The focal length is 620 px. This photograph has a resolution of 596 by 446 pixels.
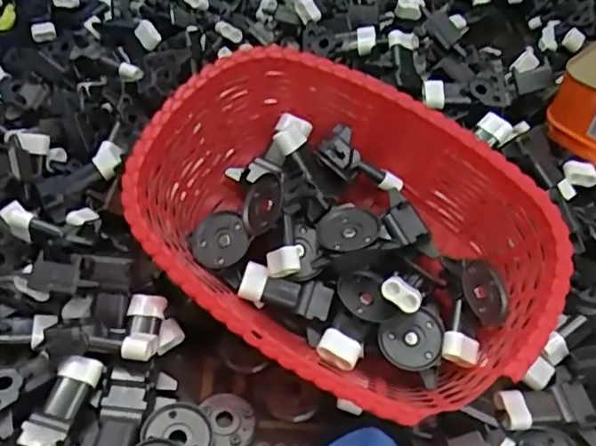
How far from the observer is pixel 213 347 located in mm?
432

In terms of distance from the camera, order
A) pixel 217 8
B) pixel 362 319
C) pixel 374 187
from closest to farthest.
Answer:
pixel 362 319, pixel 374 187, pixel 217 8

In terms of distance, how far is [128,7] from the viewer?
2.217 feet

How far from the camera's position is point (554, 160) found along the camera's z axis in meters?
0.516

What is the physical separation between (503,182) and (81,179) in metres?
0.310

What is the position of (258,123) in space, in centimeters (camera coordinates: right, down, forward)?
(-3.1, -7.7, 47.9)

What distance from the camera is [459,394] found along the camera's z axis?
0.371 m

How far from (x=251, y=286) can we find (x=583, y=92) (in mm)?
307

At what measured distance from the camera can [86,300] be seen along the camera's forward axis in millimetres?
422

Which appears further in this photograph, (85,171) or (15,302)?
(85,171)

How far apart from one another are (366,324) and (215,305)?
99mm

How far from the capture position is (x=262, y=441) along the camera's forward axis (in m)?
0.391

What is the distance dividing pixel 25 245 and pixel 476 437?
13.11 inches

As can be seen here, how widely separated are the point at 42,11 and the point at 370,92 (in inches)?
18.05

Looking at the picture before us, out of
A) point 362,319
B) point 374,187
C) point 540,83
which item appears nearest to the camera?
point 362,319

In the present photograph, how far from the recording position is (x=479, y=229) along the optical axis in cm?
45.4

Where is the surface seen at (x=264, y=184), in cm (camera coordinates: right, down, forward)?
(-2.3, -2.6, 42.1)

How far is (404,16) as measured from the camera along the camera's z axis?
0.601m

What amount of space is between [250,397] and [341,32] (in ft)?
1.125

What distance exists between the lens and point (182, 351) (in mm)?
429

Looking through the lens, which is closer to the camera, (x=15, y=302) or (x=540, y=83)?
(x=15, y=302)

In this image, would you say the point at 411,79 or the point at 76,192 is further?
the point at 411,79

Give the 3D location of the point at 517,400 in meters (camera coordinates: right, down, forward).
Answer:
(0.143, 0.116, 0.405)
